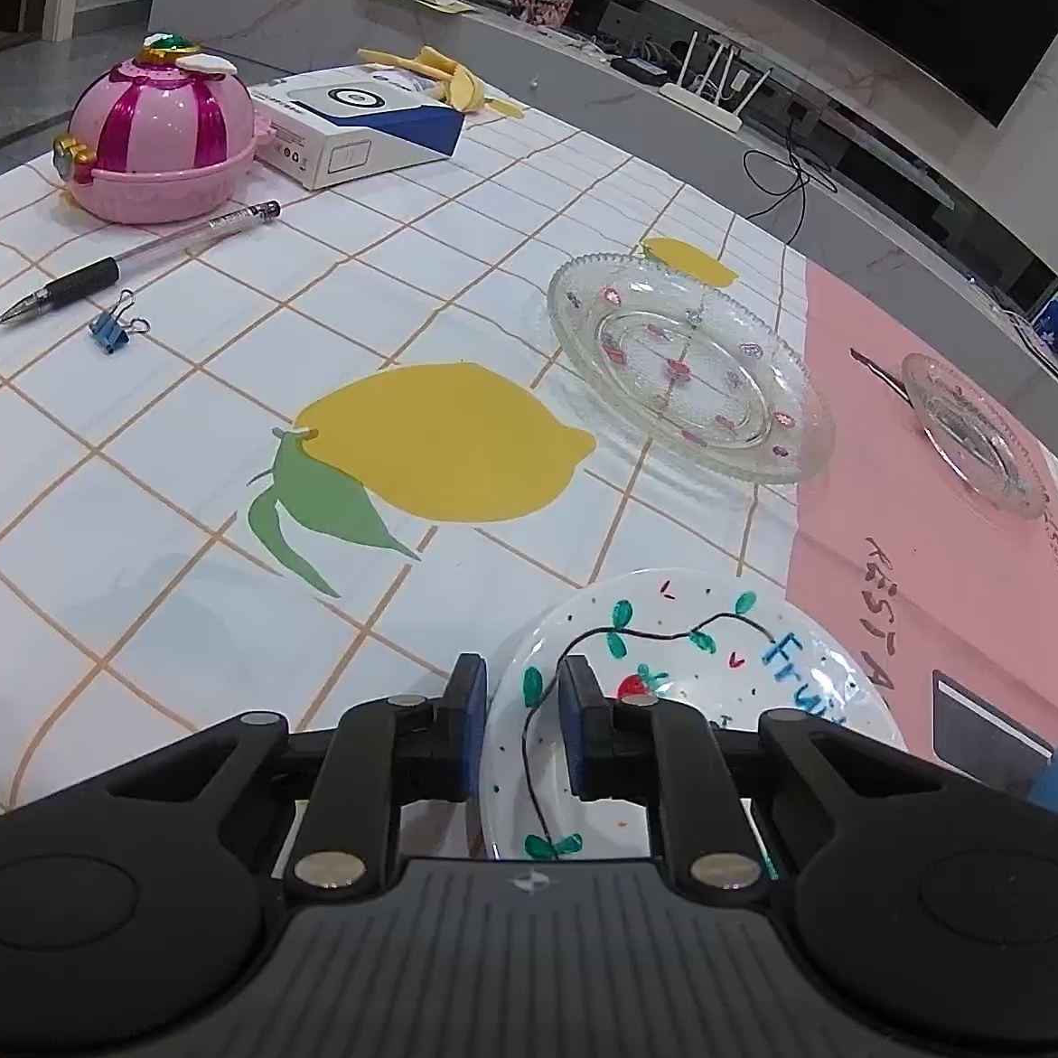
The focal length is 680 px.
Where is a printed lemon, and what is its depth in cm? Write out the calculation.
Location: (448, 442)
Opposite edges: (351, 383), (550, 501)
Size in the image = sqrt((550 - 351)^2 + (501 - 383)^2) = 231 px
Actual size ≈ 7.7 cm
Distance from the camera = focal length * actual size / size in the image = 680 * 7.7 / 231 = 22.7 cm
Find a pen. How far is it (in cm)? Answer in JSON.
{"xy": [102, 274], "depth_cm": 19.8}
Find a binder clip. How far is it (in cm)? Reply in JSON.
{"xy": [107, 332], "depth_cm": 18.5}
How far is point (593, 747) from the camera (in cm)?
10.2
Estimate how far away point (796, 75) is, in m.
1.25
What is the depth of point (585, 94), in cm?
125.3
